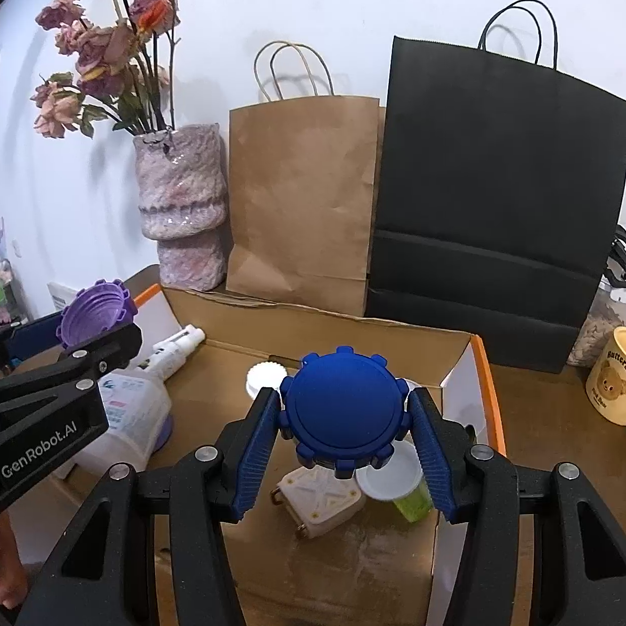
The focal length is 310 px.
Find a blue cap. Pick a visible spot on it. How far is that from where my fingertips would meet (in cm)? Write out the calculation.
Where the fingertips would meet: pixel (346, 398), depth ≈ 12.9 cm
Blue cap: pixel (343, 409), depth ≈ 10.7 cm
Forward = object depth - fingertip depth = 10.7 - 12.9 = -2.2 cm
Right of the fingertips ≈ -0.1 cm
Down from the fingertips ≈ -0.2 cm
Straight-line distance = √(forward² + right² + down²) = √((-2.2)² + (-0.1)² + (-0.2)²) = 2.2 cm
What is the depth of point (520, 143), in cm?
21.2
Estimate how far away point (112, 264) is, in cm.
58.2
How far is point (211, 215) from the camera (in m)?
0.363
